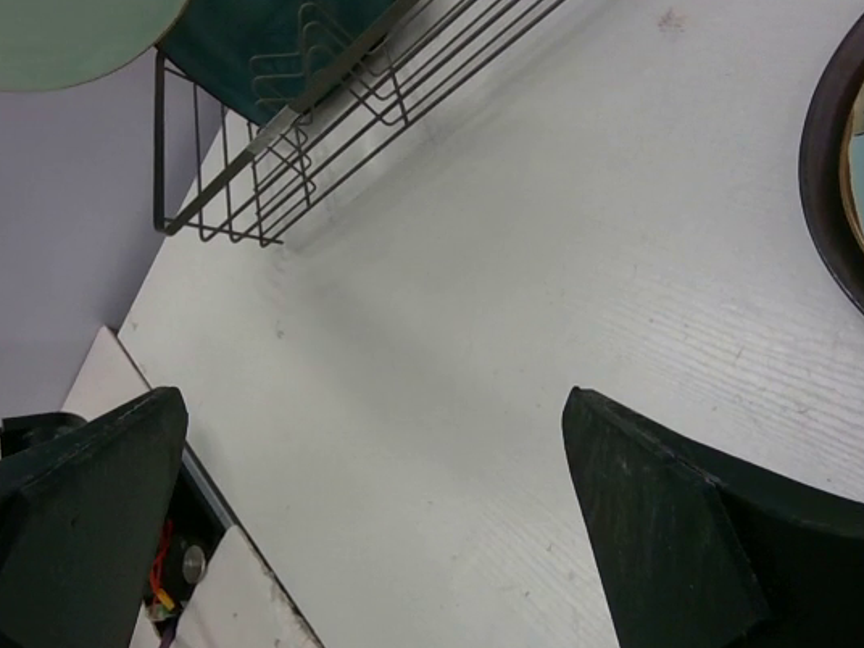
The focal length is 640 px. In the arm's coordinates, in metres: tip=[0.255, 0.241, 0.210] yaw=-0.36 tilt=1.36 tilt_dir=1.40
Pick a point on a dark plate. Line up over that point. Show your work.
Dark plate: at (839, 84)
Where the gripper would land: (677, 496)
Offset right in the image ≈ 0.107 m
Offset up in the image ≈ 0.152 m
Image right, in the arm's axes = (cos(yaw), sin(yaw)) = (cos(-0.36), sin(-0.36)) = (0.936, -0.352)
Image up, in the arm's axes = (-sin(yaw), cos(yaw)) = (0.352, 0.936)
Move = offset right × image right + offset up × image up = 0.107 × (0.936, -0.352) + 0.152 × (0.352, 0.936) = (0.154, 0.105) m
New position = tip + move = (0.255, 0.241) + (0.154, 0.105) = (0.409, 0.346) m
Distance to move = √(0.154² + 0.105²) = 0.186 m
Lined up before moving (within 0.02 m)? 0.186 ≥ 0.02, so no
